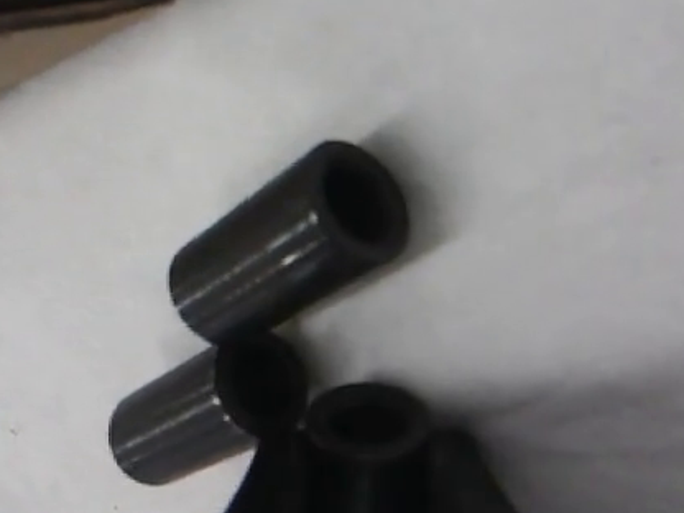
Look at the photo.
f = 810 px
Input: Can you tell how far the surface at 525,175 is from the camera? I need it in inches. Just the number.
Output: 4
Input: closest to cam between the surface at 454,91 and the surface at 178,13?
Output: surface at 454,91
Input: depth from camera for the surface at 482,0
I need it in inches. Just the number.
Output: 3
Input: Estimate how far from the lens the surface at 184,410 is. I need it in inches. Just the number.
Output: 5
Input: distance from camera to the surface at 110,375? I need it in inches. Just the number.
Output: 6
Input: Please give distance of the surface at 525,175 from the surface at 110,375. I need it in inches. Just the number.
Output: 4
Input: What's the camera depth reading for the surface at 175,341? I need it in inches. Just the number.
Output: 5
